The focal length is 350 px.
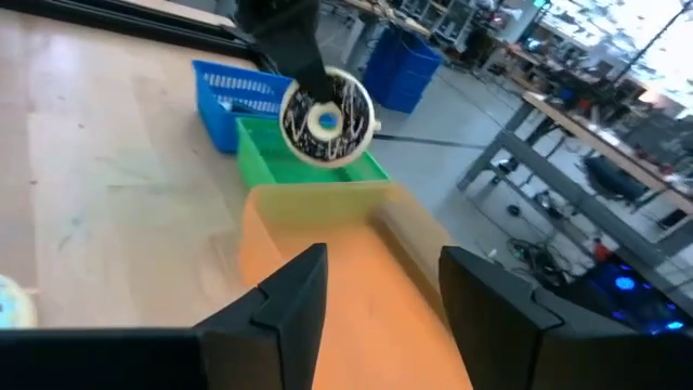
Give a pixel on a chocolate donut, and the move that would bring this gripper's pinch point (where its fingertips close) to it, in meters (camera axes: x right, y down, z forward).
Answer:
(327, 118), offset (-0.030, -0.090, 0.210)

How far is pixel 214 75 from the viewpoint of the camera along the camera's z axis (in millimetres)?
423

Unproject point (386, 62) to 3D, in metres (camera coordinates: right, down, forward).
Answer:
(0.331, -1.183, 3.080)

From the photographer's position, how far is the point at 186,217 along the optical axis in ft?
1.00

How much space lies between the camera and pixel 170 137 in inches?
14.64

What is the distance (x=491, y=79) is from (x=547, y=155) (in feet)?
11.27

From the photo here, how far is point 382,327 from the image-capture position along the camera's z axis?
1.016 feet

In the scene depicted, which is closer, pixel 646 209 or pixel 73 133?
pixel 73 133

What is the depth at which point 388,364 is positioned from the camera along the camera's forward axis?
0.28 metres

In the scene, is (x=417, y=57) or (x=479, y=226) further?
(x=417, y=57)

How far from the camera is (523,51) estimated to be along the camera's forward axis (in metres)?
5.31

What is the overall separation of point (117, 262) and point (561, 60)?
5.99 metres

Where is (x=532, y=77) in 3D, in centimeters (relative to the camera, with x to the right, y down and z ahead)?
(285.5, -185.2, 540.7)

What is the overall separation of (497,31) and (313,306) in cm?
635.8

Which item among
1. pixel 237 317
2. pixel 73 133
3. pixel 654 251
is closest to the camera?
pixel 237 317

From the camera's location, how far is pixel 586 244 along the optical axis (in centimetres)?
236.6

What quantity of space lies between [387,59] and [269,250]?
3.10 metres

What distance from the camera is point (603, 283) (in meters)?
1.90
